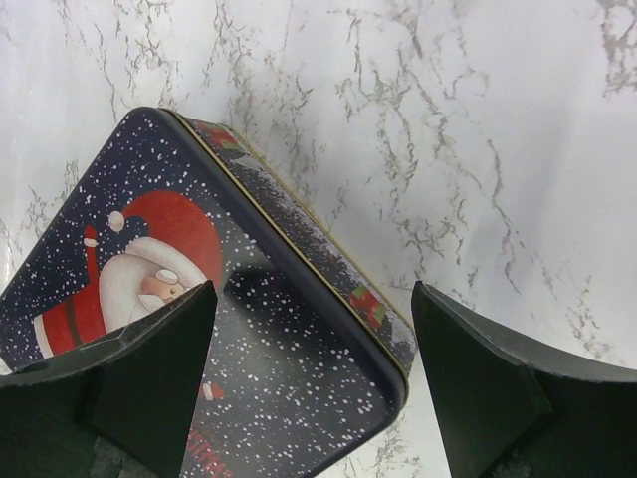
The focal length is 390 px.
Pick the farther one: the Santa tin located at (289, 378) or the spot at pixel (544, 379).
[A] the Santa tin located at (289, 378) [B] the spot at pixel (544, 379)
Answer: A
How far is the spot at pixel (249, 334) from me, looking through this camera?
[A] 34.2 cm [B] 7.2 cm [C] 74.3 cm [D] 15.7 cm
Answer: D
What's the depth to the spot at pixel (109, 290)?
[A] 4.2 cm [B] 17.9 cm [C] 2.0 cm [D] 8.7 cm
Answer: B
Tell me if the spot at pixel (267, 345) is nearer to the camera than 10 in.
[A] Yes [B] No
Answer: A
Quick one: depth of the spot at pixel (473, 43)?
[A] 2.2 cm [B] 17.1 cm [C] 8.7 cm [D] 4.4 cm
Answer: B
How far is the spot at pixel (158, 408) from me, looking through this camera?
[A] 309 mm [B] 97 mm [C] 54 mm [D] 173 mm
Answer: B
